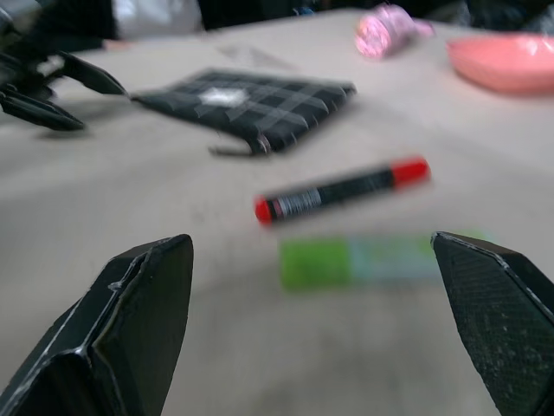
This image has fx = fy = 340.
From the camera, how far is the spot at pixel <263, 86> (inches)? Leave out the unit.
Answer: 14.3
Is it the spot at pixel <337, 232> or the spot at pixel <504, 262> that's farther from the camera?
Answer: spot at pixel <337, 232>
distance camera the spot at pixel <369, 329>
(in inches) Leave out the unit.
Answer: 5.8
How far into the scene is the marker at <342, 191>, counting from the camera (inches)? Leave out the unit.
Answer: 8.6
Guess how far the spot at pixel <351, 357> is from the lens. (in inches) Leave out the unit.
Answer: 5.5
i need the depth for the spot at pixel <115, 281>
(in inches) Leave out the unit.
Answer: 2.6
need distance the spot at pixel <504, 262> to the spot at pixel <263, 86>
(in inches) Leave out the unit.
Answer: 13.0
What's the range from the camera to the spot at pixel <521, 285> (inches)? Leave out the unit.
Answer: 2.5
